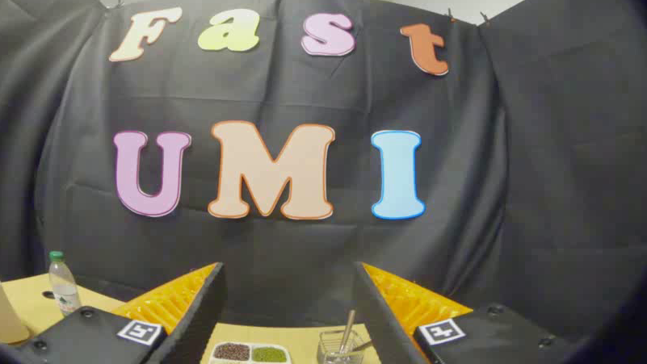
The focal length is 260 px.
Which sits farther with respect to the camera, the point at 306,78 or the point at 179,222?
the point at 306,78

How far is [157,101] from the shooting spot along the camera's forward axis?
27.88 inches

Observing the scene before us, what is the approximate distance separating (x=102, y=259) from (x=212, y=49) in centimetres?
92.6

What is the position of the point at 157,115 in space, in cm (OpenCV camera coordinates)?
(-53.1, -24.1, 70.8)

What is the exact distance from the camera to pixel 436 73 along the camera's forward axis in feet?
2.83

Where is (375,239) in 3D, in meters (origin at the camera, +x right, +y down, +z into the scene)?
(0.156, 0.197, 0.768)

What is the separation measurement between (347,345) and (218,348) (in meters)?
0.28

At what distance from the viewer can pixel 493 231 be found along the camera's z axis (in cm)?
80.3

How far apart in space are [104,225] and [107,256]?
12.2 cm

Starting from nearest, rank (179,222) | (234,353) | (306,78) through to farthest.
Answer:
(234,353)
(179,222)
(306,78)

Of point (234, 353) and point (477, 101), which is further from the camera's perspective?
point (477, 101)

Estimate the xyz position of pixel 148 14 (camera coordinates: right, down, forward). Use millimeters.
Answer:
(-731, -808, 711)

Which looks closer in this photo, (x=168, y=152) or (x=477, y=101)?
(x=168, y=152)

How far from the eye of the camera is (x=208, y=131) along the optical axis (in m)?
0.73

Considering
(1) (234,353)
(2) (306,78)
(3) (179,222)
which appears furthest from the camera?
(2) (306,78)

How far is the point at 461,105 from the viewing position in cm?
85.3

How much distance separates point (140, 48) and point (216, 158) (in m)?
0.62

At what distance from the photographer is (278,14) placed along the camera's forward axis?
80.0 centimetres

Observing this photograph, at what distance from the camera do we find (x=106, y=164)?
0.66m

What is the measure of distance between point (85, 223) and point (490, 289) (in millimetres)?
1486

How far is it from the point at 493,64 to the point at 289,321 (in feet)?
4.47

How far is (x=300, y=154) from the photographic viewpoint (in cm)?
76.4

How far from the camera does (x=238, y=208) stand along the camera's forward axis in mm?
725
